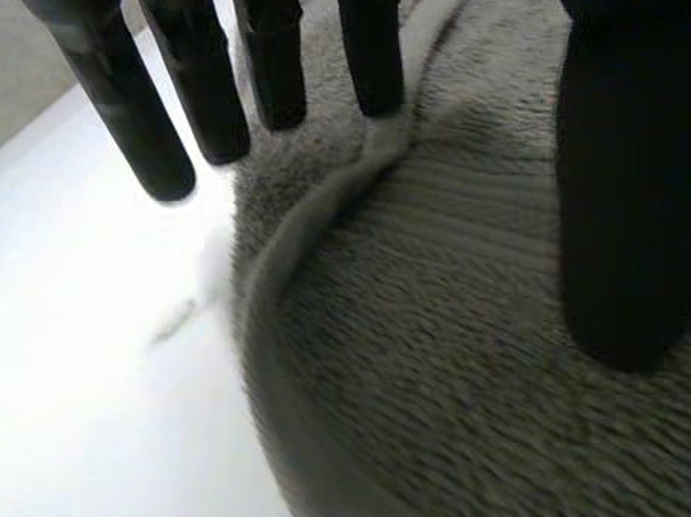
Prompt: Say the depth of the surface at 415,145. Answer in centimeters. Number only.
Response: 18.3

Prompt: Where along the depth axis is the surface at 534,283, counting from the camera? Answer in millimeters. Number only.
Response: 136

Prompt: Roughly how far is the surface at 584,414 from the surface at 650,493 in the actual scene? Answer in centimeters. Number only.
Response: 1.8

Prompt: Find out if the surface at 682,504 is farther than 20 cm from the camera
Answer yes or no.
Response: no

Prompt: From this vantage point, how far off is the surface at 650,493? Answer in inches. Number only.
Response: 3.8

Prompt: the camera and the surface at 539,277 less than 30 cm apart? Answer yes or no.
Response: yes

